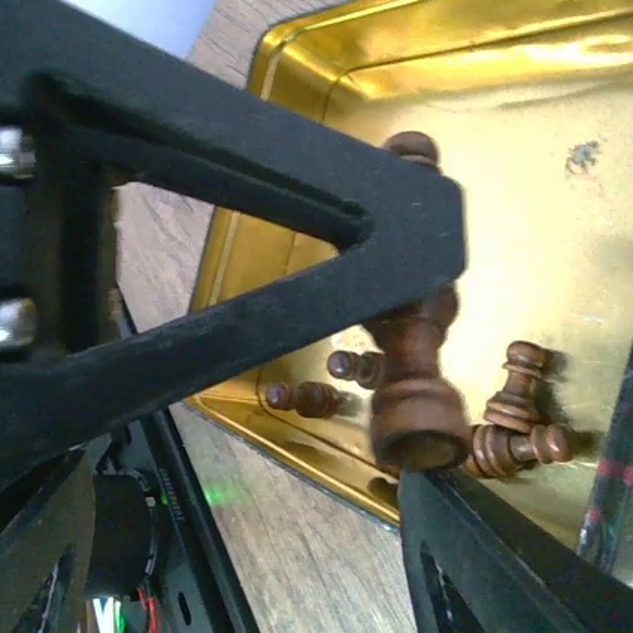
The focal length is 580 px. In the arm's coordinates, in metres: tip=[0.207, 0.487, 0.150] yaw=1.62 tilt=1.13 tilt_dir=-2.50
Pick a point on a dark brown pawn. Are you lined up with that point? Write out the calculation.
Dark brown pawn: pixel (512, 409)
Where the gripper would land if it went straight down: (245, 484)
Error right in the picture ≈ -0.006 m, after correcting for the viewing angle (in raw pixels, the point is right of the landing spot)
Error up in the picture ≈ 0.026 m
Picture right, in the arm's axes = (cos(yaw), sin(yaw)) = (cos(1.62), sin(1.62)) = (-0.049, 0.999)
Picture up, in the arm's axes = (-sin(yaw), cos(yaw)) = (-0.999, -0.049)
Move = error right · picture right + error up · picture up = -0.006 · (-0.049, 0.999) + 0.026 · (-0.999, -0.049) = (-0.026, -0.007) m
New position = tip + move = (0.207, 0.487) + (-0.026, -0.007) = (0.181, 0.480) m
Distance to move = √((-0.026)² + (-0.007)²) = 0.027 m
Lined up (within 0.02 m)? 0.027 ≥ 0.02, so no
